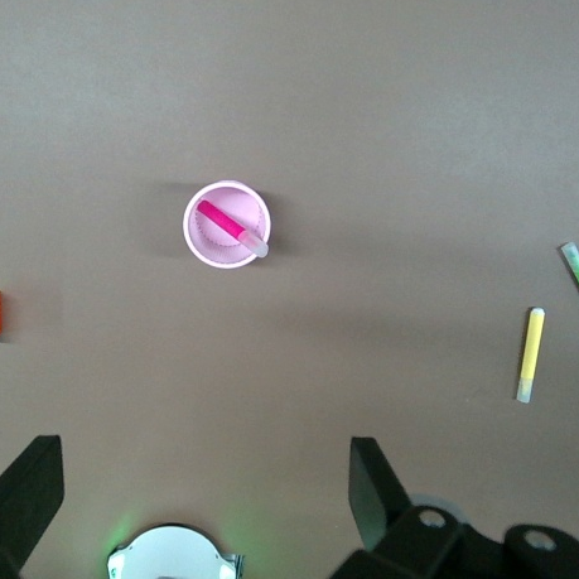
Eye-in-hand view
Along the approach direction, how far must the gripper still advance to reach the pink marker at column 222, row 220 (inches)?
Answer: The pink marker at column 222, row 220 is 15 in ahead.
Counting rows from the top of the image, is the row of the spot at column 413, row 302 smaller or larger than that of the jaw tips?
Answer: The row number is smaller for the spot at column 413, row 302.
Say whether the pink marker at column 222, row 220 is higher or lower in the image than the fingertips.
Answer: In the image, the pink marker at column 222, row 220 appears higher than the fingertips.
